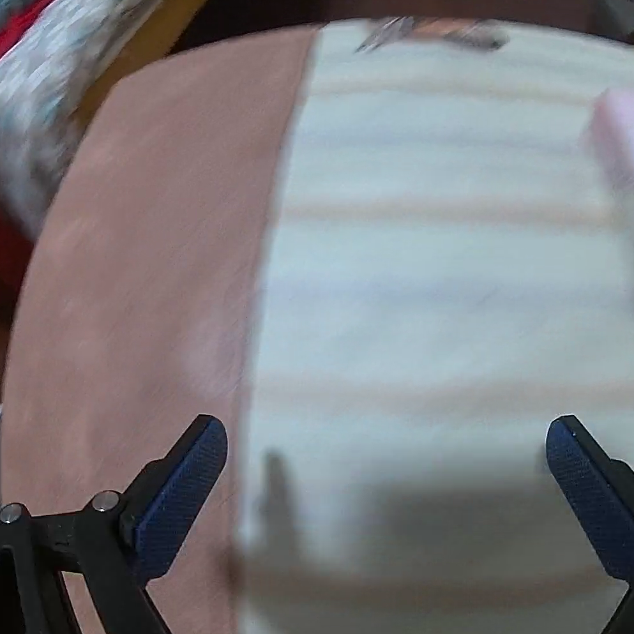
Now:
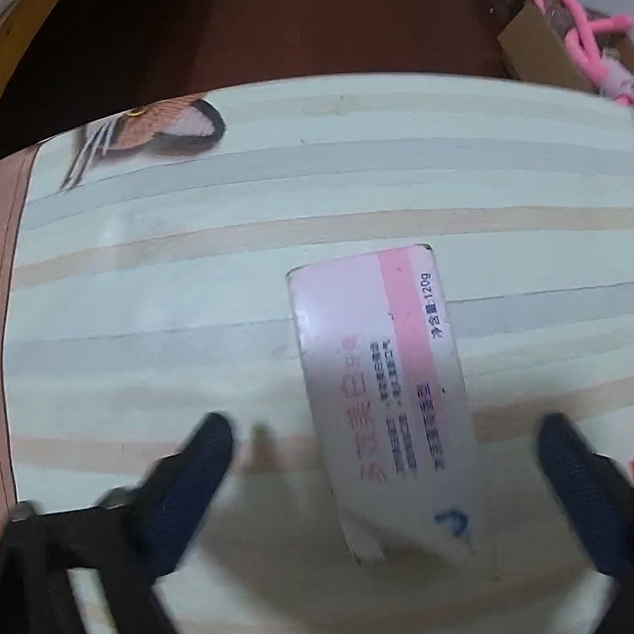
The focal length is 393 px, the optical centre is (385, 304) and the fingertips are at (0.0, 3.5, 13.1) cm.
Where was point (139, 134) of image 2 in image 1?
[435, 31]
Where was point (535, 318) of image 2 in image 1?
out of view
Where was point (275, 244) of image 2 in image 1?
[565, 102]
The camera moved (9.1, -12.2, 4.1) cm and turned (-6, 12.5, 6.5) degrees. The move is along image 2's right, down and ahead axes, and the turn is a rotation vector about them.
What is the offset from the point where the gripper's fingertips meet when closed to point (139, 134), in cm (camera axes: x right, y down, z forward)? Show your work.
Same point in image 1: (435, 31)
Lens distortion: too large to triangulate
Depth ≈ 15.6 cm
Right of the camera ≈ -12.4 cm
Down from the camera ≈ -8.6 cm
From the fingertips = (right, down, depth) - fingertips = (-12.4, -8.6, 15.6) - (0.0, 3.5, 13.1) = (-12.4, -12.1, 2.5) cm
Between the fingers? no
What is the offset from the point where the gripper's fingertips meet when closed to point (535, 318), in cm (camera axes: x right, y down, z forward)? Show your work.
Same point in image 1: out of view, so can't triangulate
Depth ≈ 15.6 cm
Right of the camera ≈ 6.3 cm
Down from the camera ≈ 0.6 cm
From the fingertips = (right, down, depth) - fingertips = (6.3, 0.6, 15.6) - (0.0, 3.5, 13.1) = (6.3, -2.9, 2.5) cm
Between the fingers? no
